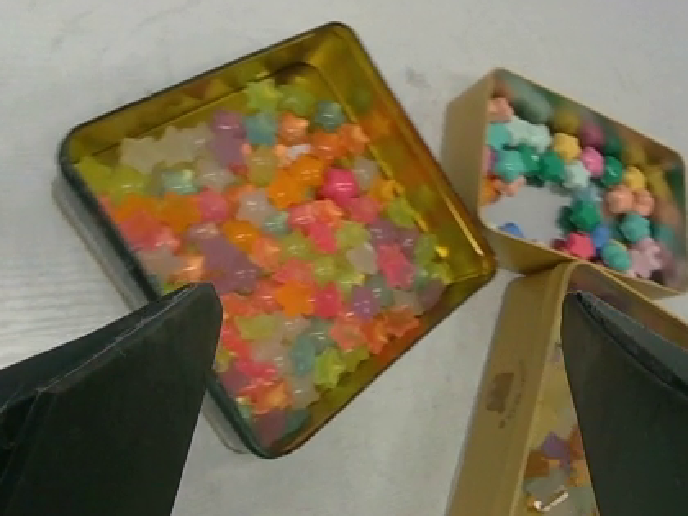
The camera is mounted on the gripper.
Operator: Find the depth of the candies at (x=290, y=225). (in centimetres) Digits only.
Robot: 36.1
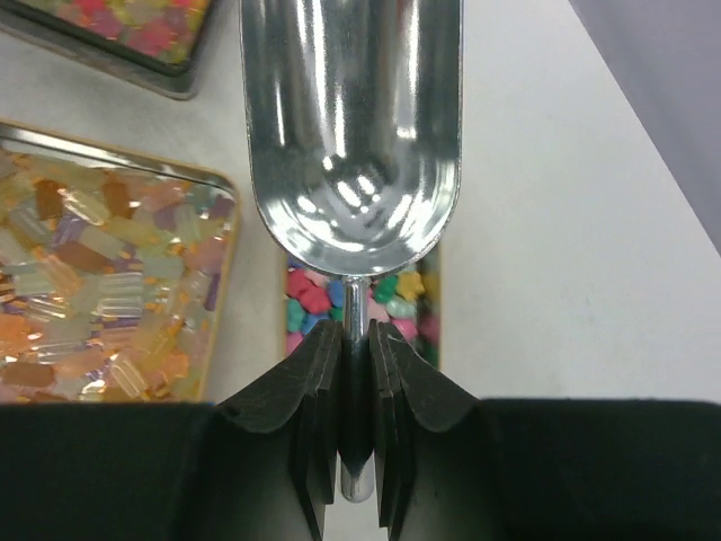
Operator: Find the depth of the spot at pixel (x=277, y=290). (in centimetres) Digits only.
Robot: 34.3
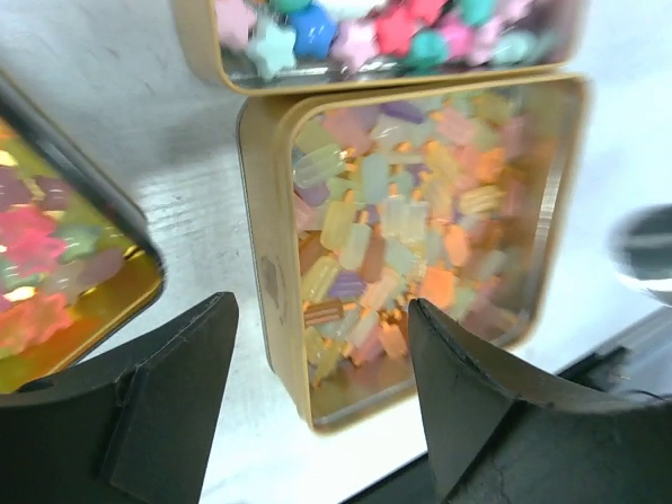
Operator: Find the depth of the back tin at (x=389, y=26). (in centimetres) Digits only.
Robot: 21.1
